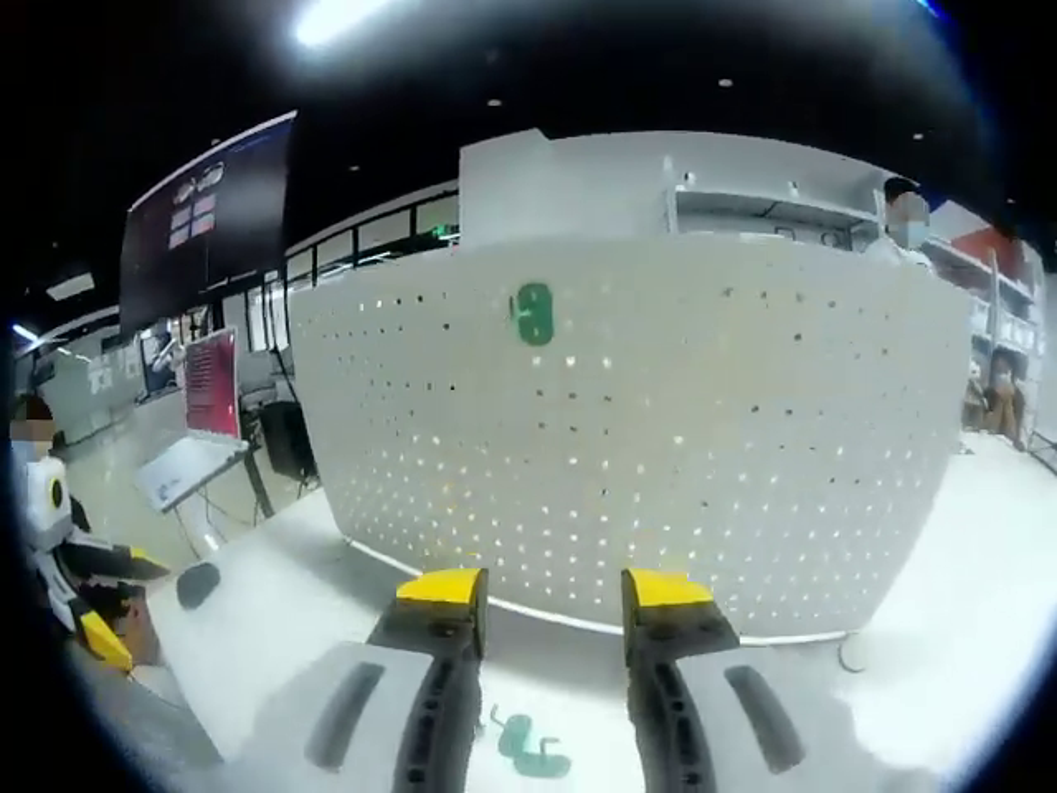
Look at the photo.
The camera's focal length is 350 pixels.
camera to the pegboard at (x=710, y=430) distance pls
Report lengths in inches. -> 8.7
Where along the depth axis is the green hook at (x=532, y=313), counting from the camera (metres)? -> 0.239
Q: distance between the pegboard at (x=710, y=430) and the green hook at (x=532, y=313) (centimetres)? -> 14.8
